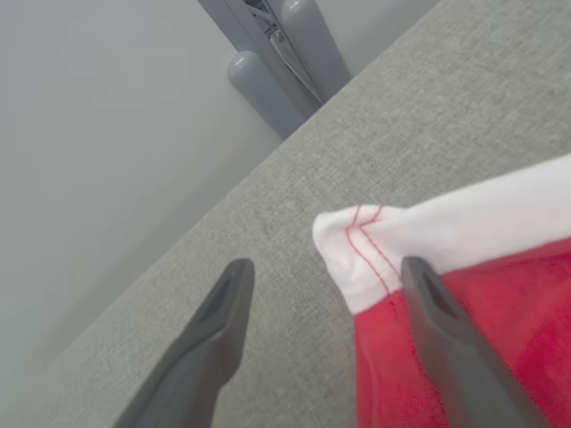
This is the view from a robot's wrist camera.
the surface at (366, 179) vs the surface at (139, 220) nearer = the surface at (366, 179)
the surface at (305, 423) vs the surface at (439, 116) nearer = the surface at (305, 423)
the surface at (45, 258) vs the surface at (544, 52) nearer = the surface at (544, 52)
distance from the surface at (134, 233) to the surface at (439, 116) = 0.399 meters
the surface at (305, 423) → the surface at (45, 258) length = 0.396 meters
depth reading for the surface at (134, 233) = 0.453 meters
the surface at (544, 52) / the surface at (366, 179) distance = 0.074 meters
